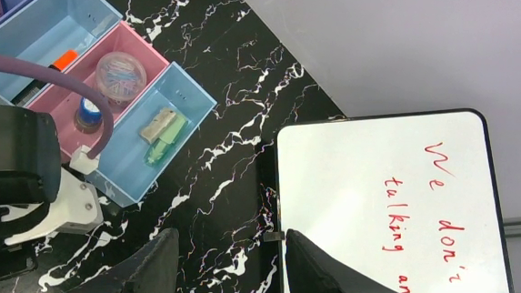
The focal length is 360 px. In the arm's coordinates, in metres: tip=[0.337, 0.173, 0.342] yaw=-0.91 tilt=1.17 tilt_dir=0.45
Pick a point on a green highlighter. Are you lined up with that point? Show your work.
Green highlighter: pixel (170, 136)
Going straight down, the gripper lands at: (113, 268)
Error right in the picture ≈ 0.058 m
Error up in the picture ≈ 0.175 m
Picture right, in the arm's axes = (cos(yaw), sin(yaw)) = (cos(-0.91), sin(-0.91)) = (0.614, -0.790)
Picture up, in the arm's axes = (-sin(yaw), cos(yaw)) = (0.790, 0.614)
Move = error right × picture right + error up × picture up = 0.058 × (0.614, -0.790) + 0.175 × (0.790, 0.614) = (0.174, 0.062) m
New position = tip + move = (0.337, 0.173) + (0.174, 0.062) = (0.511, 0.235) m
Distance to move = √(0.174² + 0.062²) = 0.185 m
Lined up (within 0.02 m)? 0.185 ≥ 0.02, so no
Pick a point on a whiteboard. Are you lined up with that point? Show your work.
Whiteboard: pixel (392, 195)
Going straight down, the gripper lands at: (113, 268)
Error right in the picture ≈ 0.353 m
Error up in the picture ≈ 0.101 m
Picture right, in the arm's axes = (cos(yaw), sin(yaw)) = (cos(-0.91), sin(-0.91)) = (0.614, -0.790)
Picture up, in the arm's axes = (-sin(yaw), cos(yaw)) = (0.790, 0.614)
Move = error right × picture right + error up × picture up = 0.353 × (0.614, -0.790) + 0.101 × (0.790, 0.614) = (0.297, -0.217) m
New position = tip + move = (0.337, 0.173) + (0.297, -0.217) = (0.634, -0.044) m
Distance to move = √(0.297² + (-0.217)²) = 0.368 m
Lined up (within 0.02 m)? 0.368 ≥ 0.02, so no
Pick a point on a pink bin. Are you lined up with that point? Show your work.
Pink bin: pixel (57, 101)
Going straight down, the gripper lands at: (113, 268)
Error right in the picture ≈ -0.084 m
Error up in the picture ≈ 0.195 m
Picture right, in the arm's axes = (cos(yaw), sin(yaw)) = (cos(-0.91), sin(-0.91)) = (0.614, -0.790)
Picture up, in the arm's axes = (-sin(yaw), cos(yaw)) = (0.790, 0.614)
Move = error right × picture right + error up × picture up = -0.084 × (0.614, -0.790) + 0.195 × (0.790, 0.614) = (0.102, 0.186) m
New position = tip + move = (0.337, 0.173) + (0.102, 0.186) = (0.439, 0.359) m
Distance to move = √(0.102² + 0.186²) = 0.212 m
Lined up (within 0.02 m)? 0.212 ≥ 0.02, so no
